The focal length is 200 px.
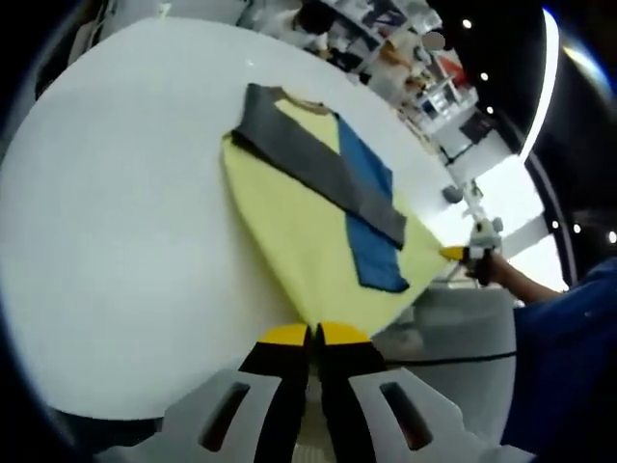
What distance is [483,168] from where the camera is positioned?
1.497 metres

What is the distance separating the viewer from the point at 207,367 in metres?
0.079

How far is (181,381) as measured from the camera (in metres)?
0.065
